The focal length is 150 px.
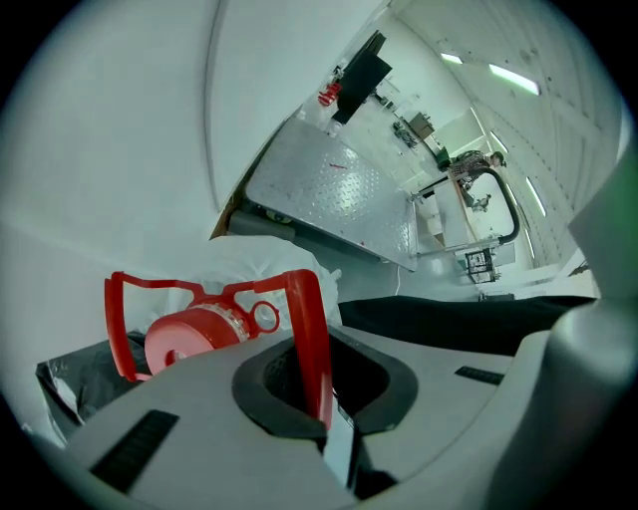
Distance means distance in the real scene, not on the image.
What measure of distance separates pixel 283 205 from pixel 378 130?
10.354 feet

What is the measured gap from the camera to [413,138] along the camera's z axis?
9.548 feet

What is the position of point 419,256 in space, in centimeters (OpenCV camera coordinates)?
(66.0, 1.8, 85.3)

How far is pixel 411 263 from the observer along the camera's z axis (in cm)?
87.8

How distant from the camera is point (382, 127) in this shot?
251.3 cm

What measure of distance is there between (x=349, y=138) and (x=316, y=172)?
165.4 centimetres

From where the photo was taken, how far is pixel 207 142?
0.708 feet

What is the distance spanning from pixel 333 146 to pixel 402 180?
198.4 centimetres

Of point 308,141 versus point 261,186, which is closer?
point 261,186

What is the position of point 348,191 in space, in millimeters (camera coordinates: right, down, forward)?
(164, -314, 719)

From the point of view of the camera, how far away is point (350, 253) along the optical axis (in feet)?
2.996

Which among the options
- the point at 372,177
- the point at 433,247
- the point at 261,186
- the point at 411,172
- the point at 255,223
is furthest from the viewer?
the point at 411,172

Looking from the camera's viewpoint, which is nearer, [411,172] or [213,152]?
[213,152]

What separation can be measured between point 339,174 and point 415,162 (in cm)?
347.8

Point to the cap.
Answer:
[189,336]

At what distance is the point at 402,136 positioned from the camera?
2.923 m

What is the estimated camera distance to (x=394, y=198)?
0.915m

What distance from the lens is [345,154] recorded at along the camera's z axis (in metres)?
0.780
